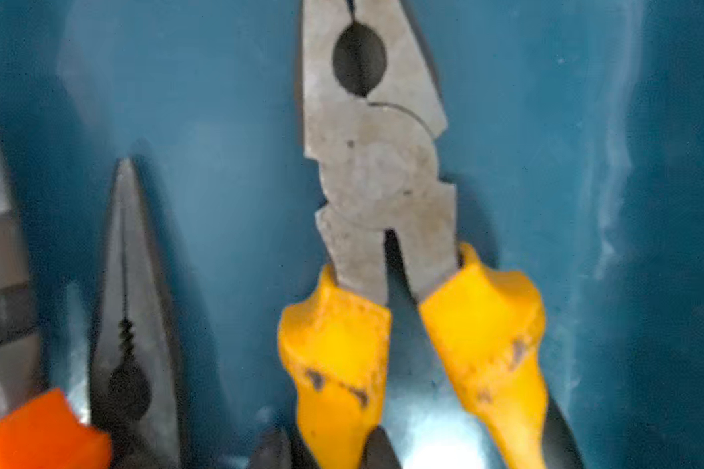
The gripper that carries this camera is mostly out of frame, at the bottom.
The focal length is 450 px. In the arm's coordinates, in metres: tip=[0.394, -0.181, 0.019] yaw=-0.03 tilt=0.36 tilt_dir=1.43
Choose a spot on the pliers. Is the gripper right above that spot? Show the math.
Pliers: at (380, 164)
Spot straight below the gripper: (312, 452)
Offset right in the picture ≈ 0.011 m
Offset up in the picture ≈ 0.057 m
Picture right, in the arm's axes = (cos(yaw), sin(yaw)) = (cos(-0.03), sin(-0.03)) = (1.000, -0.030)
Picture up, in the arm's axes = (-sin(yaw), cos(yaw)) = (0.030, 1.000)
Move = offset right × picture right + offset up × picture up = 0.011 × (1.000, -0.030) + 0.057 × (0.030, 1.000) = (0.013, 0.057) m
Goal = tip + move = (0.394, -0.181) + (0.013, 0.057) = (0.407, -0.124) m
Length of the move = √(0.013² + 0.057²) = 0.058 m
Lined up (within 0.02 m)? 0.058 ≥ 0.02, so no
